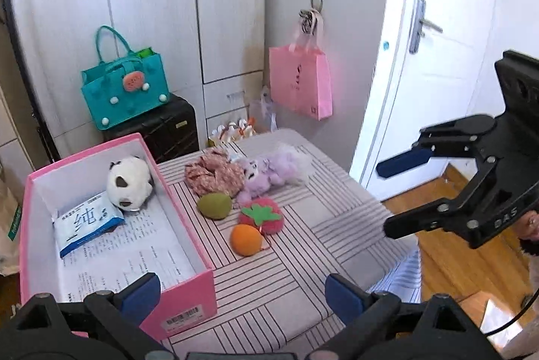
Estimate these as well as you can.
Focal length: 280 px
If the robot turns its camera a little to the left, does the pink box located at 65,183 move toward the middle of the view?
yes
To centre the pink box located at 65,183 by trimming the frame, which side should I trim, right or left?
right
